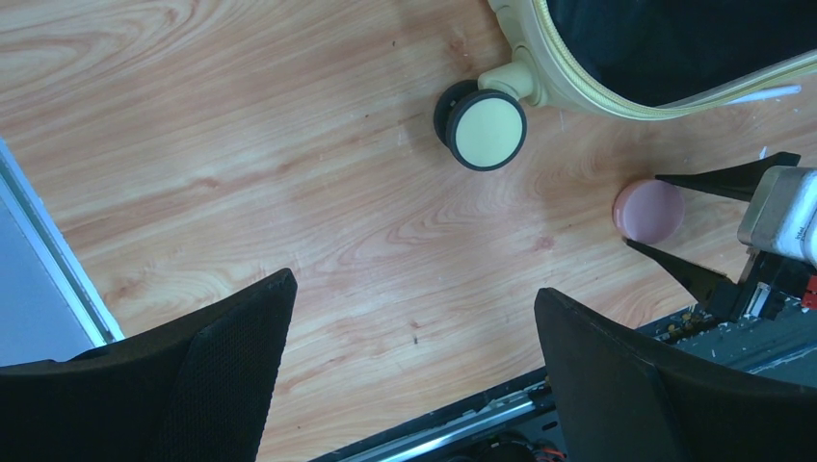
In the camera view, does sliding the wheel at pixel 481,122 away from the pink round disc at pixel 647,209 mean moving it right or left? left
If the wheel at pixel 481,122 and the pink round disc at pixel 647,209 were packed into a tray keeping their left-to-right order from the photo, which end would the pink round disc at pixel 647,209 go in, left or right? right
